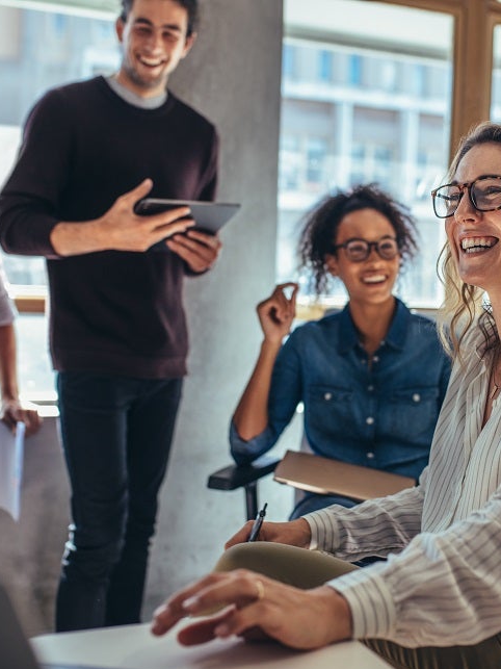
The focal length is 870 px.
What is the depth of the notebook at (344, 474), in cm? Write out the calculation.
Opposite edges: (283, 455), (413, 486)
True span: about 31.2 cm
Span in pixels = sqrt((413 - 283)^2 + (486 - 455)^2) = 134 px
Depth = focal length * true span / span in pixels = 870 * 31.2 / 134 = 202.6 cm
